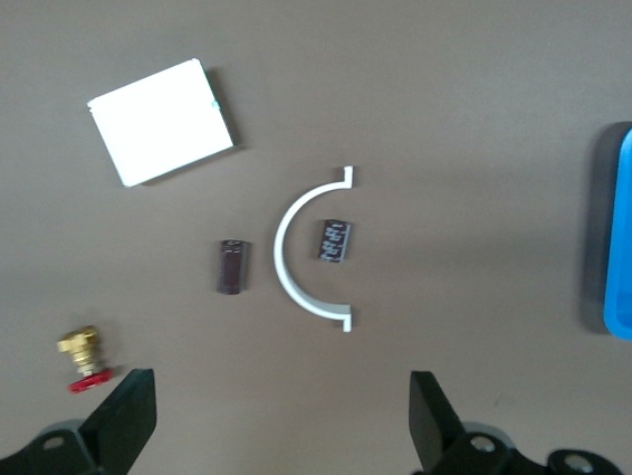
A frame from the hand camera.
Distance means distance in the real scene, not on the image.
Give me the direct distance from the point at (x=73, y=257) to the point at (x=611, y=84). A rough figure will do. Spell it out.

Sixty-eight centimetres.

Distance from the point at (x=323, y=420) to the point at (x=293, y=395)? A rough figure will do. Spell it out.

Six centimetres.

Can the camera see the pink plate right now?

Nope.

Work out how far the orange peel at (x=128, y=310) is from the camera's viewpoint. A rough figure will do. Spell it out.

No orange peel in this image.

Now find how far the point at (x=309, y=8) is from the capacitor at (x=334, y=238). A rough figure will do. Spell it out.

Twenty-six centimetres.

